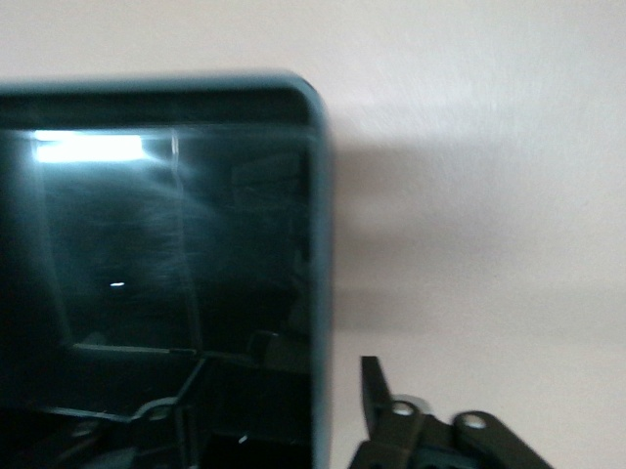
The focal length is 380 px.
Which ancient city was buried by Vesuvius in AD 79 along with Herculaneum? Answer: Pompeii
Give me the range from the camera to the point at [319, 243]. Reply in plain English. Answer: About 226 mm from the camera.
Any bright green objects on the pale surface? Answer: No, there's nothing bright green on it.
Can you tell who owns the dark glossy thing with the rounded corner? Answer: No, the photo doesn't show who owns it.
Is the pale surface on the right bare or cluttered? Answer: It's bare apart from shadows and the black gripper part in front of it.
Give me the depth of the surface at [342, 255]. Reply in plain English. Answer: The depth is 243 mm.
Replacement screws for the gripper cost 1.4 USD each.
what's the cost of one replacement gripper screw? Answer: One replacement screw costs 1.4 USD.
